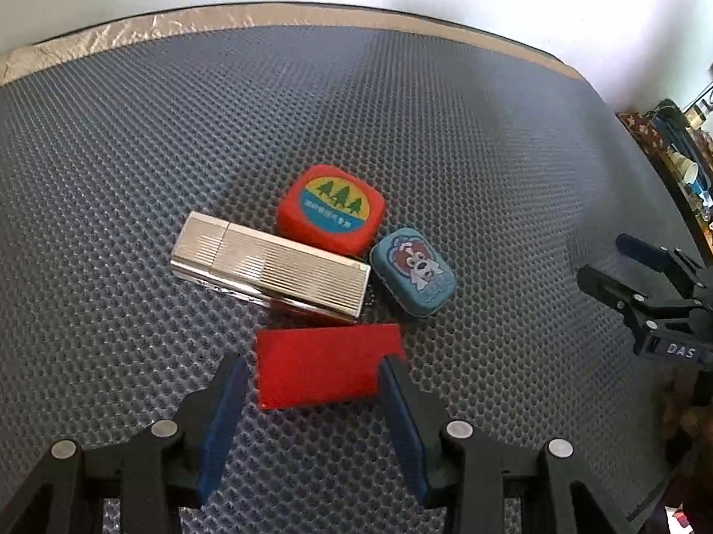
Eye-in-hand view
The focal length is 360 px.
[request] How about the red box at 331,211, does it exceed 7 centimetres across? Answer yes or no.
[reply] No.
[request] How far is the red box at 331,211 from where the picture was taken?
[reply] About 153 millimetres.
